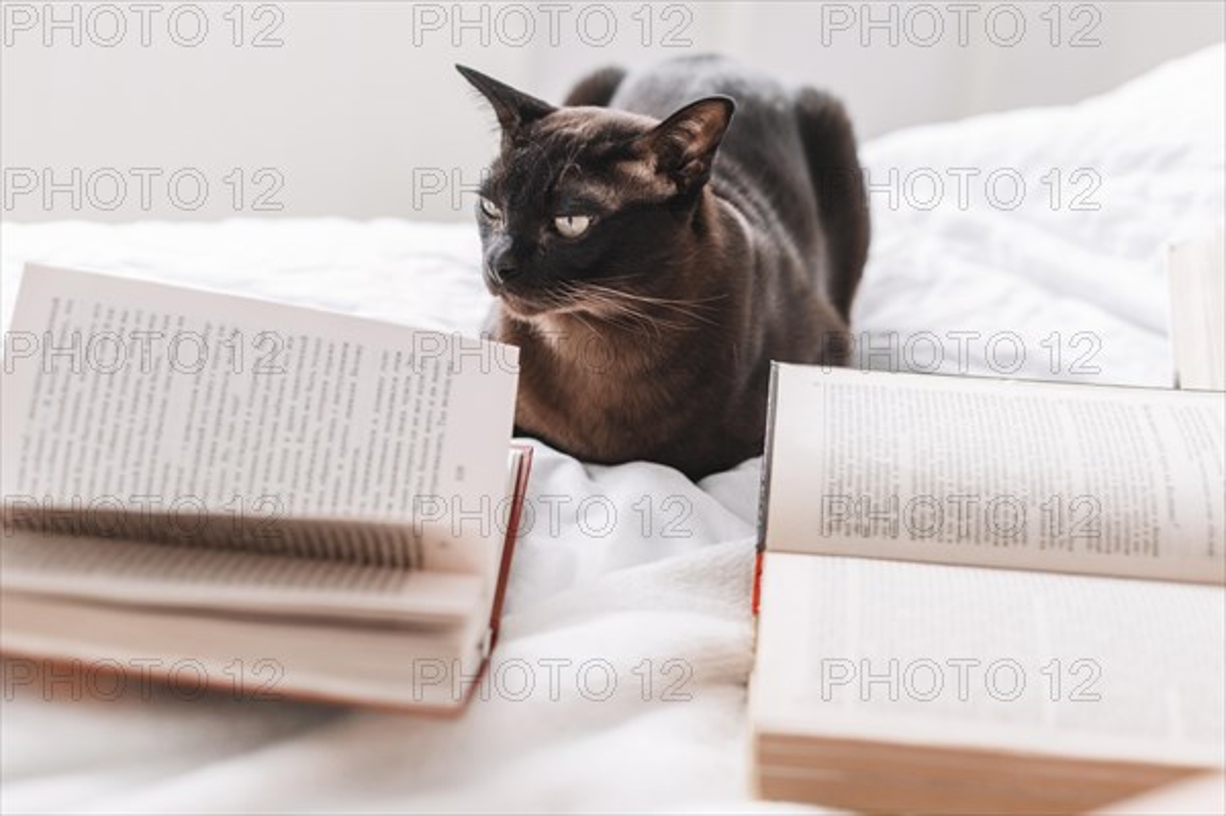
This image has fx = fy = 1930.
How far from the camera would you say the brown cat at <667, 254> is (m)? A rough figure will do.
0.88 m
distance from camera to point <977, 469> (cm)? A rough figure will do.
75 cm
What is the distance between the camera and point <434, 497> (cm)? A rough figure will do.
71 cm
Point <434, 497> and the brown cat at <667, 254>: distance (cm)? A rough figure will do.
22 cm
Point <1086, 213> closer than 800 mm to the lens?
no
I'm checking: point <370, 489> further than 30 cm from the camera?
yes
